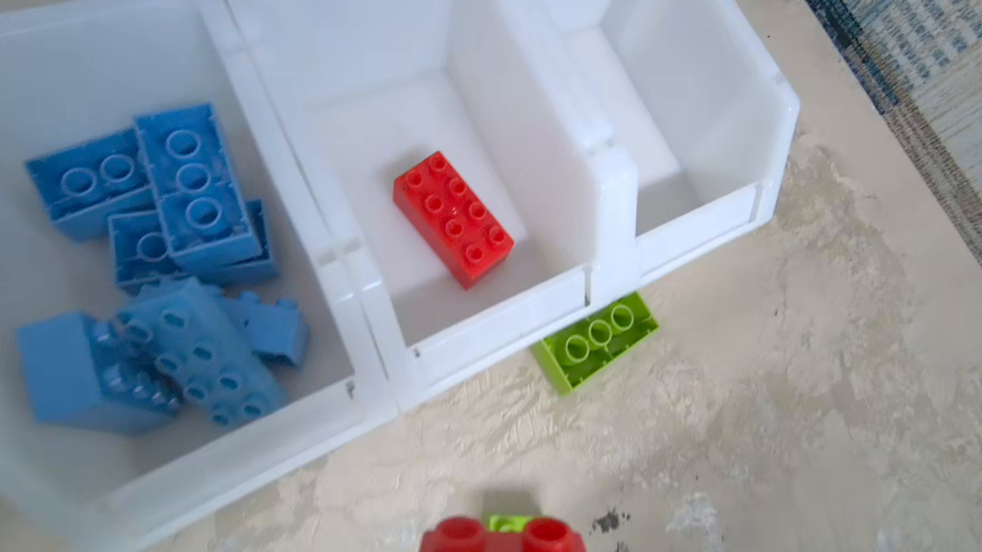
If a robot sorting these two by position mixed up its rule and ordered them left-to-right instead of right-to-left, which comes first, the red lego at (452, 221) or the blue brick at (93, 383)?

The blue brick

To centre the blue brick at (93, 383), which direction would be productive to pan, left or right?

Left

With only the camera's flash as light, would the red lego at (452, 221) receive more flash light than the blue brick at (93, 383)?

No

